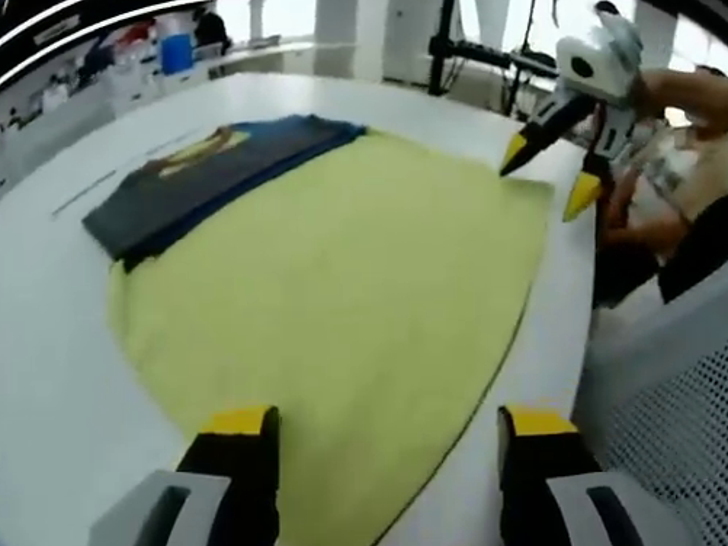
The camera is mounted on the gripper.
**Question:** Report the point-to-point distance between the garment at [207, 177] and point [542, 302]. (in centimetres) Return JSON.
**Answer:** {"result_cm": 31.7}

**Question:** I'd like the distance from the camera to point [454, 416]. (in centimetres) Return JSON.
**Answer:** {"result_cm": 12.9}

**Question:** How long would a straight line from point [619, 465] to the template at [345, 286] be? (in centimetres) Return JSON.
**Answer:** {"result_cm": 18.4}

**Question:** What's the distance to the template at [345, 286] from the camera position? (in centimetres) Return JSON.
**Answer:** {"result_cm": 18.9}

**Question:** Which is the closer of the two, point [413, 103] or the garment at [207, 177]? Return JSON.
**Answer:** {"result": "garment at [207, 177]"}

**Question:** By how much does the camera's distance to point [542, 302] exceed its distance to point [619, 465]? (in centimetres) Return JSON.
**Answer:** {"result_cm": 9.7}

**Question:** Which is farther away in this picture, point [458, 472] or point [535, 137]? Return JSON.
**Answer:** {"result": "point [535, 137]"}

